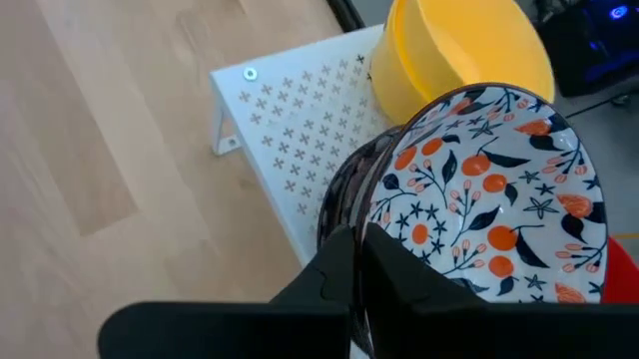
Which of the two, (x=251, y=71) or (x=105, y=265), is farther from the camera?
(x=105, y=265)

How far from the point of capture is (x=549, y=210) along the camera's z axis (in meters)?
0.15

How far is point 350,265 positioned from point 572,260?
128mm

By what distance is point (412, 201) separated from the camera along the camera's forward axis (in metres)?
0.15

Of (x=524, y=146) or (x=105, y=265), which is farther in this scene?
(x=105, y=265)

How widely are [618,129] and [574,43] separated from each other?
27.65 inches

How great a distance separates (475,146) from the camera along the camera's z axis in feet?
0.49

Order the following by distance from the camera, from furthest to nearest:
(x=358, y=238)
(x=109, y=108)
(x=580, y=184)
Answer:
(x=109, y=108)
(x=580, y=184)
(x=358, y=238)

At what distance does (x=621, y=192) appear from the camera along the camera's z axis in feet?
6.32

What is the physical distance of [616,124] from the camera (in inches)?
81.55

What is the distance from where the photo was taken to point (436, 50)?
0.17 m

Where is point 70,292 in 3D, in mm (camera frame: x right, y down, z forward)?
(-206, 91, 261)

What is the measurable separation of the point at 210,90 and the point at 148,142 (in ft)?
0.27

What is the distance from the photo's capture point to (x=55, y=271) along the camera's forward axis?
0.855 ft

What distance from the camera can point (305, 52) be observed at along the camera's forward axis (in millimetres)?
228

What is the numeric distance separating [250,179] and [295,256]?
9.2 centimetres

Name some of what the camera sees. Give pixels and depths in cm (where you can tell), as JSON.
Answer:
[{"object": "patterned mini bowl", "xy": [487, 189], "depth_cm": 15.7}, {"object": "yellow mini bowl", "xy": [454, 55]}]

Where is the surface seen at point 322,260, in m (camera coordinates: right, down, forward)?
(0.000, 0.019, 0.076)
